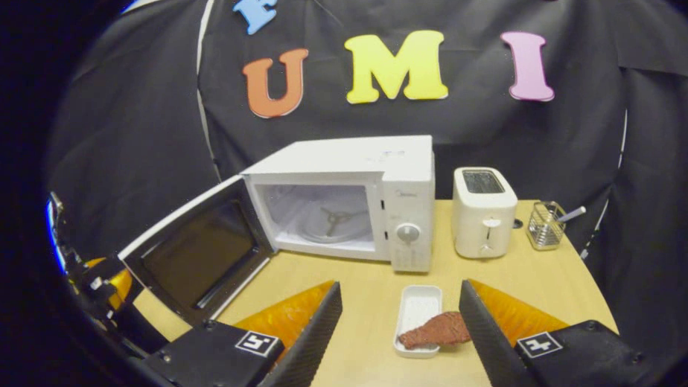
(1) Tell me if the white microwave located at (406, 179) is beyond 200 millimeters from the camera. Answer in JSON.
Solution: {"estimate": true}
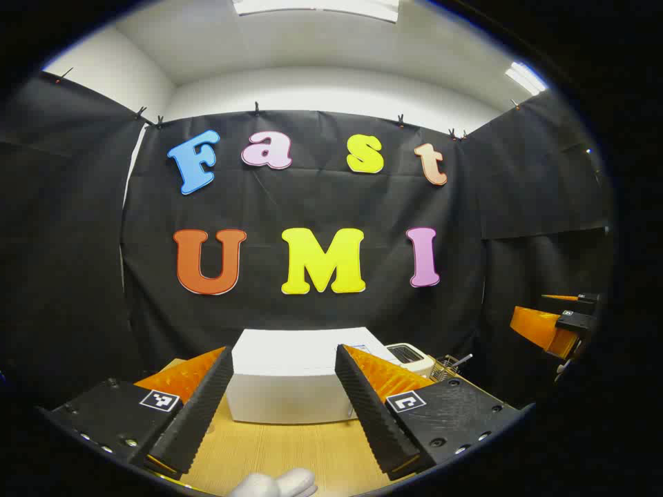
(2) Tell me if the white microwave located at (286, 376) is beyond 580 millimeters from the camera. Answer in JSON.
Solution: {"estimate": false}
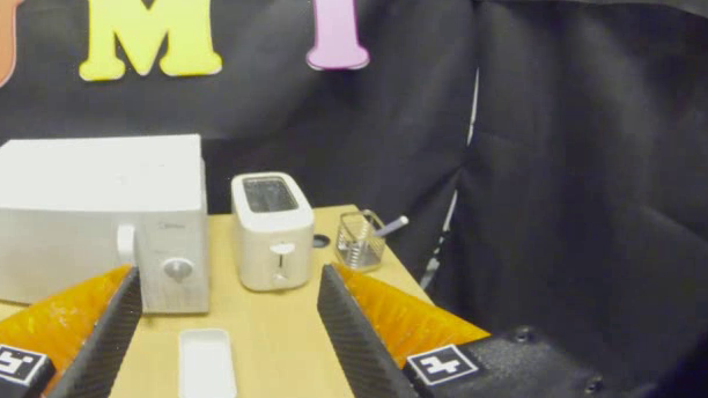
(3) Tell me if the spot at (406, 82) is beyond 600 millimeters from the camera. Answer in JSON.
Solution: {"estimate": true}
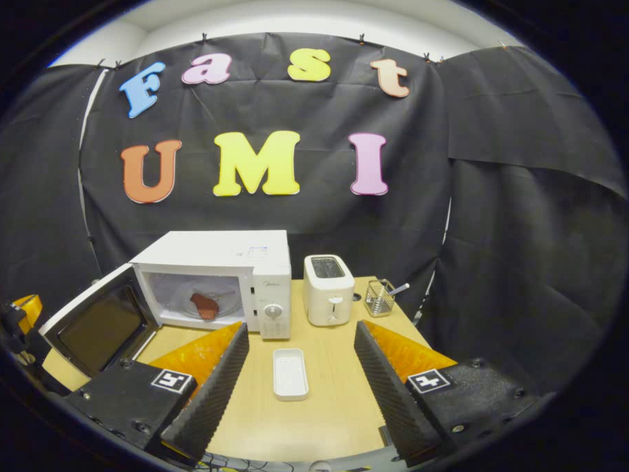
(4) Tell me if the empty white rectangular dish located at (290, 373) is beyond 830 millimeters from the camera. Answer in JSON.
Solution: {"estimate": false}
